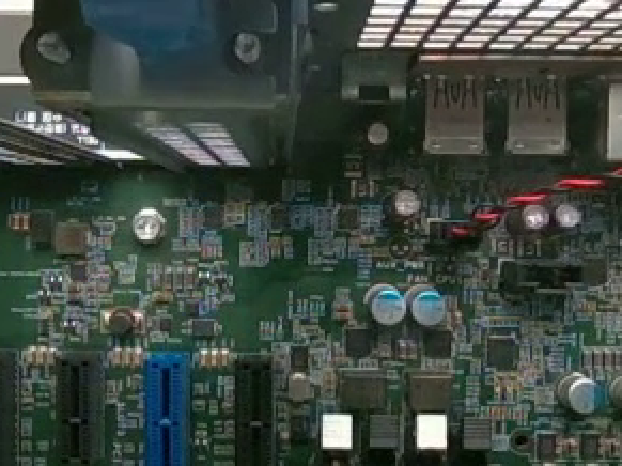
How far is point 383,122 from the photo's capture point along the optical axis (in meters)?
0.190

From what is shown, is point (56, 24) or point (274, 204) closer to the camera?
point (56, 24)

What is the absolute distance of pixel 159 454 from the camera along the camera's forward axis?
0.632 ft

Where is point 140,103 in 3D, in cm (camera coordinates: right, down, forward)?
(-1.8, -1.4, 9.0)

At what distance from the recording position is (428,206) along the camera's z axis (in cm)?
20.0

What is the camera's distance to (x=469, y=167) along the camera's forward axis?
0.199 meters

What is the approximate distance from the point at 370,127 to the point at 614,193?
6.1 centimetres

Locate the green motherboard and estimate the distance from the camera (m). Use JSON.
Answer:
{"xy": [242, 274], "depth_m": 0.200}

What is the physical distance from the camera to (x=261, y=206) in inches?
7.85

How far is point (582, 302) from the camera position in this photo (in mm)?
202

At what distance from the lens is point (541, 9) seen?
0.132m

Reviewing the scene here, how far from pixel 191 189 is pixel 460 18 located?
85 millimetres

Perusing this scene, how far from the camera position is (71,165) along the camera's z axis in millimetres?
194

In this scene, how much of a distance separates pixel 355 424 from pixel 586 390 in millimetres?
54

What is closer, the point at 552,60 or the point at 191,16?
the point at 191,16

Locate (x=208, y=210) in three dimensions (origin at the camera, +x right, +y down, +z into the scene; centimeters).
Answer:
(-2.4, -0.5, 19.9)

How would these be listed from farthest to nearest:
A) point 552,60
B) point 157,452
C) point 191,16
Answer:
1. point 157,452
2. point 552,60
3. point 191,16
